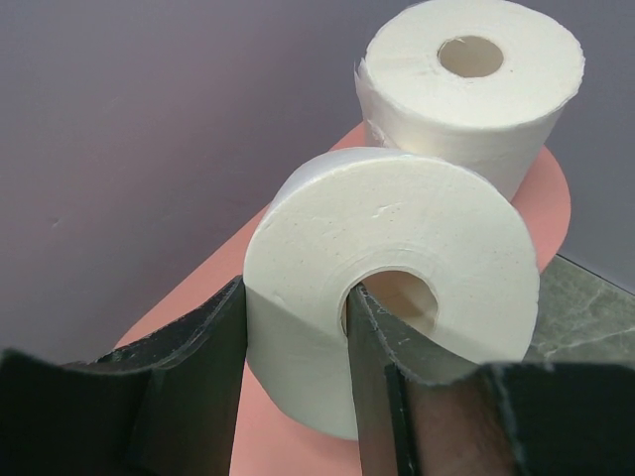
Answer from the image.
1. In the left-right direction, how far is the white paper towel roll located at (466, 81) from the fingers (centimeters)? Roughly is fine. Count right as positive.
8
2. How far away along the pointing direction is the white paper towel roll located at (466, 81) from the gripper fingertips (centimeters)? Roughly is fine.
11
